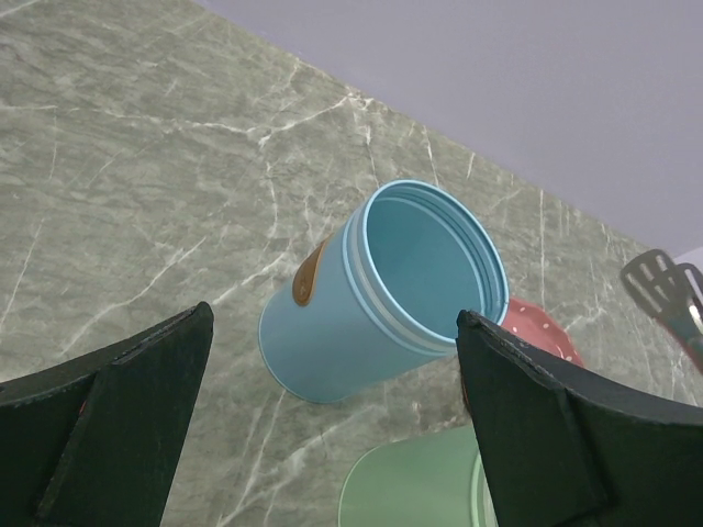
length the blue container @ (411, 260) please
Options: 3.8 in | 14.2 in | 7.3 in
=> 7.3 in
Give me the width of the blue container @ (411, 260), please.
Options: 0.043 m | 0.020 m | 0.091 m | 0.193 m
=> 0.091 m
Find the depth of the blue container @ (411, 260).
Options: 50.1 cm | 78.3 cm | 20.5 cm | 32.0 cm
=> 32.0 cm
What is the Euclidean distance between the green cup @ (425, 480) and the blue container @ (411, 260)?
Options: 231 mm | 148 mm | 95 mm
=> 148 mm
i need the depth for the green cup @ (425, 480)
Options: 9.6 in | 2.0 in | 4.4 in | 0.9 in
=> 9.6 in
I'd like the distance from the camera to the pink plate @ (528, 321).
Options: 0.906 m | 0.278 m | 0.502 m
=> 0.502 m
